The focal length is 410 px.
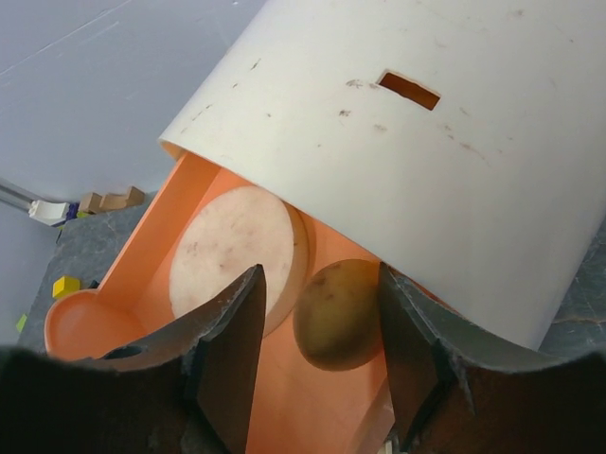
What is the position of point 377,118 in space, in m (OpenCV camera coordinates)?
(0.026, -0.037, 0.140)

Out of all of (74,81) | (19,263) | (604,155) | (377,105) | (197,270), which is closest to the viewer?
(377,105)

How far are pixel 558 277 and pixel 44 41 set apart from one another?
1.595ft

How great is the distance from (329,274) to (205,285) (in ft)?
0.327

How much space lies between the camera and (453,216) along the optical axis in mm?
134

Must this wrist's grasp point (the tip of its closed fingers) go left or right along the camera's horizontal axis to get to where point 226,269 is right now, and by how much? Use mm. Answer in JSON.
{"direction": "left", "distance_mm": 48}

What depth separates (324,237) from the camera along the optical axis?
20.9 cm

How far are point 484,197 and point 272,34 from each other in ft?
0.380

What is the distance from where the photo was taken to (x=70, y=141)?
0.580 meters

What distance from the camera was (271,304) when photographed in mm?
198

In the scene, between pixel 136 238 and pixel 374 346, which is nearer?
pixel 374 346

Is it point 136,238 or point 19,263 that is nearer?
point 136,238

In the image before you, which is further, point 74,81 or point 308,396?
point 74,81

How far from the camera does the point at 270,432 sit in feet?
0.598

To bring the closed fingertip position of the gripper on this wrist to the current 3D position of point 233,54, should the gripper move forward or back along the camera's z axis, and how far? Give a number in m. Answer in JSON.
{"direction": "forward", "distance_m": 0.049}

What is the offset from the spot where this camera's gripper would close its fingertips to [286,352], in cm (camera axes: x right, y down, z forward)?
(-1.5, 4.3, 4.7)

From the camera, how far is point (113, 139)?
0.559m

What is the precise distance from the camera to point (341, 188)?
0.444 ft

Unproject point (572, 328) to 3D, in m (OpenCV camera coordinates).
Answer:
(0.196, 0.074, 0.285)

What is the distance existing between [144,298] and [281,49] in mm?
185

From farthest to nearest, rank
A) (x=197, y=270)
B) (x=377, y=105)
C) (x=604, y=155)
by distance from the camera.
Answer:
(x=197, y=270) → (x=604, y=155) → (x=377, y=105)

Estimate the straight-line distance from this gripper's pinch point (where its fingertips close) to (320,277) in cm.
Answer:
0.4

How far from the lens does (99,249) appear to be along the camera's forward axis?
657 mm

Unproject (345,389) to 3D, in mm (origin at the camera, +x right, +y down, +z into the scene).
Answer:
(18, 68, 170)

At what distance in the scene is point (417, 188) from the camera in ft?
0.439

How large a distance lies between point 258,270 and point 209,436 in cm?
6.5

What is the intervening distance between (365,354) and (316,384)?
4.4cm
